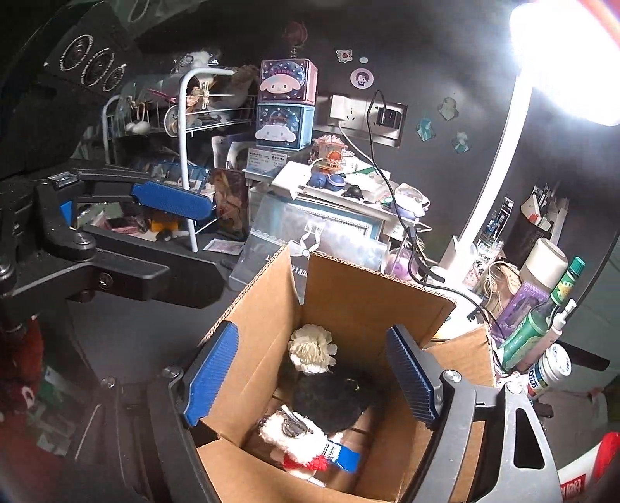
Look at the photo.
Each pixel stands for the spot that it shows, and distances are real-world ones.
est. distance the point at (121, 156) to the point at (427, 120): 31.4 in
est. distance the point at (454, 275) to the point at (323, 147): 13.0 in
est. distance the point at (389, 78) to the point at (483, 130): 8.9 in
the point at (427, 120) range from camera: 15.4 in
